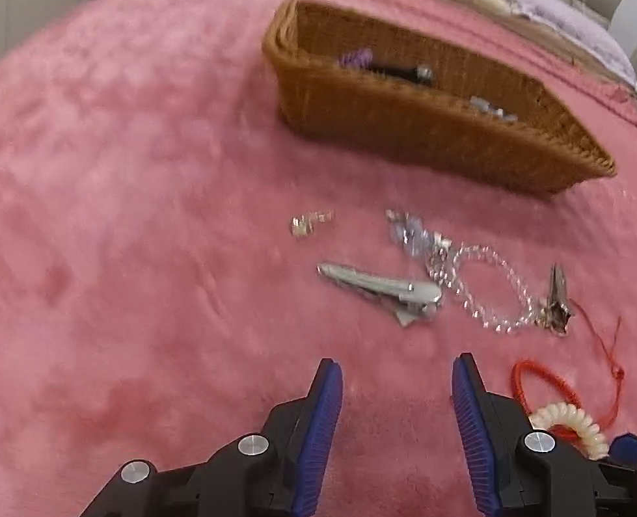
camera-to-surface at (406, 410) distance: 14.1 cm
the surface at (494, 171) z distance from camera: 27.6 cm
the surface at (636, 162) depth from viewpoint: 55.9 cm
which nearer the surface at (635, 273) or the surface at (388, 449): the surface at (388, 449)
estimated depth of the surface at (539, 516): 5.6 cm
